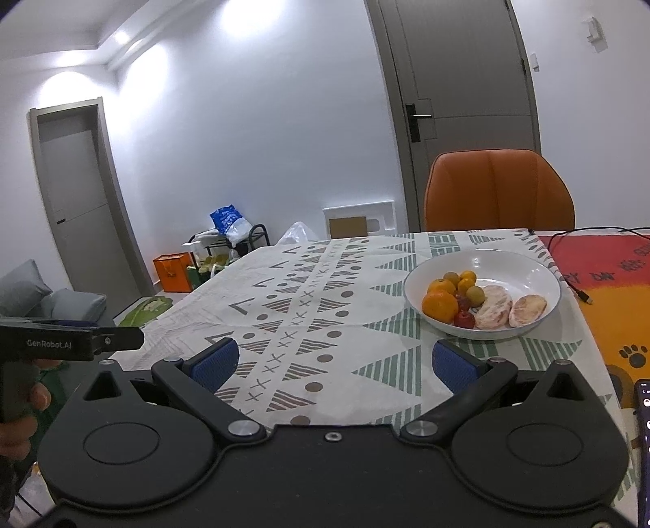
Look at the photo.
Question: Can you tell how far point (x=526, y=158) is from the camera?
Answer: I'd say 75 centimeters.

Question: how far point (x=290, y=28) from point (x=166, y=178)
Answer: 159 centimeters or so.

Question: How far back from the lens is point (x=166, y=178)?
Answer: Looks like 225 centimeters.

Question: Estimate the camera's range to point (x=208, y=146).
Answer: Somewhere near 203 centimeters.

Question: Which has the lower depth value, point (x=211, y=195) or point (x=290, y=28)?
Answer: Point (x=290, y=28) is the nearer one.

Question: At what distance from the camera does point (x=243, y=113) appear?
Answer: Looks like 184 centimeters.

